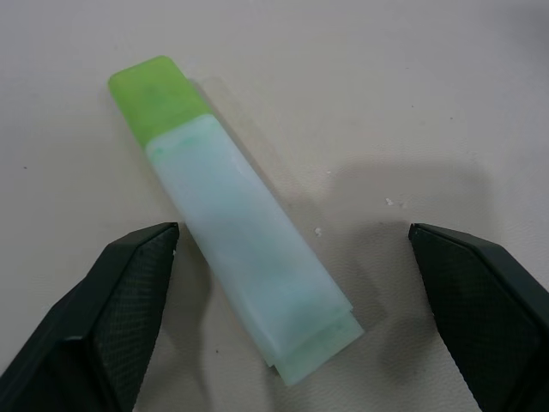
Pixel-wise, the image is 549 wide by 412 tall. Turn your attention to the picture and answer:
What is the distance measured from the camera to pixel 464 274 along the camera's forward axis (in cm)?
7.4

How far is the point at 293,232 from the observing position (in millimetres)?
91

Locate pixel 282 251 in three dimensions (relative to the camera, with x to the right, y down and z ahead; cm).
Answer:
(0.2, 1.1, 8.7)

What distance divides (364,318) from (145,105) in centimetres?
9.1

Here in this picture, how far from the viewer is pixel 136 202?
10.6cm

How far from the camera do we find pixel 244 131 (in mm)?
119

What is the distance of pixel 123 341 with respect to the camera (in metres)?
0.065

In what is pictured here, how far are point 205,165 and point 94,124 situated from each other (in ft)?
0.168

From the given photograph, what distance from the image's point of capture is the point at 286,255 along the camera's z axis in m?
0.087

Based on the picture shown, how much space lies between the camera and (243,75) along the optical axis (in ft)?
0.421

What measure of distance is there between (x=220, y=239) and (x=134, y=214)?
3.3 centimetres

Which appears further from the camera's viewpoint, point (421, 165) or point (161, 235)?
point (421, 165)

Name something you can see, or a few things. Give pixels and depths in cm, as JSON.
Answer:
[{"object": "lime-green cap", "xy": [159, 99], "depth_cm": 10.6}]

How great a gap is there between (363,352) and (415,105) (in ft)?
0.289

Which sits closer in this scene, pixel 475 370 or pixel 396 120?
pixel 475 370

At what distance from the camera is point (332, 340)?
0.081 metres

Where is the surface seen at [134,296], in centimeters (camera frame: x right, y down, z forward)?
(-2.9, 1.8, 7.0)
